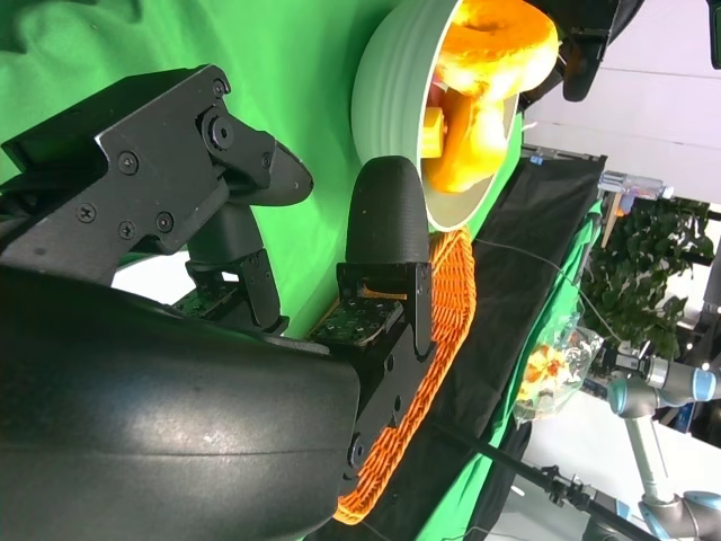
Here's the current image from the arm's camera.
**Given 10 cm, is the bowl @ <389, 91> nearer the camera than that? Return JSON.**
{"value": false}

**Given 100 cm, is point <585, 150> nearer the camera than that? Return JSON.**
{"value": false}

**Given 150 cm, is point <522, 292> nearer the camera than that? Return JSON.**
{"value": true}

**Given 26 cm, is point <5, 87> nearer the camera than that? Return JSON.**
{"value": true}

